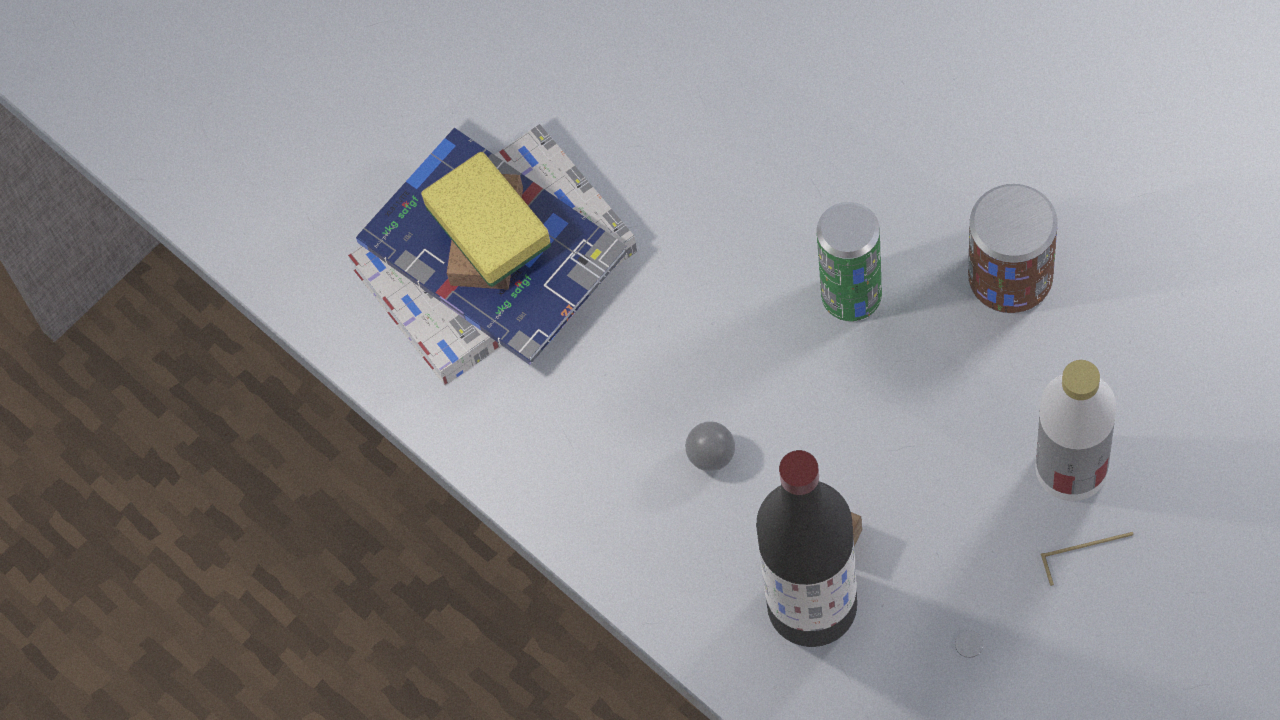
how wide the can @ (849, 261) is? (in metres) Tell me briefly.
I'd estimate 0.05 meters.
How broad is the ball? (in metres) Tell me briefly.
0.04 meters
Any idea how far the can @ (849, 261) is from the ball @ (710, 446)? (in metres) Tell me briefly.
They're about 0.20 meters apart.
